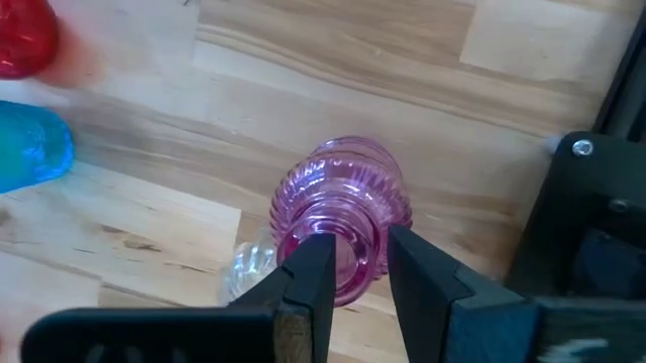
If someone who confuses left with right were asked to point at the object on the right here, which would they point at, the blue vase at pixel (36, 146) or the ribbed pink vase at pixel (341, 197)? Answer: The blue vase
Which side of the red vase at pixel (27, 18), left or right as the camera sees it, would you poke so that it slides closer to the ribbed pink vase at pixel (341, 197)? Answer: Left
Would a camera move just long enough to touch the ribbed pink vase at pixel (341, 197) be too short to touch the blue vase at pixel (36, 146)? Answer: Yes
Which side edge of the image, right or left, would the blue vase at pixel (36, 146) reach if pushed sideways along the longest route out? Answer: Right
For a loop over y counting up from 0 in top-left-origin pixel coordinates, which is reached first, the blue vase at pixel (36, 146) or the red vase at pixel (27, 18)? Answer: The red vase
A scanner reads this picture one horizontal line at a time, beginning with the top line. Which of the ribbed pink vase at pixel (341, 197) or the red vase at pixel (27, 18) does it reach first? Answer: The red vase
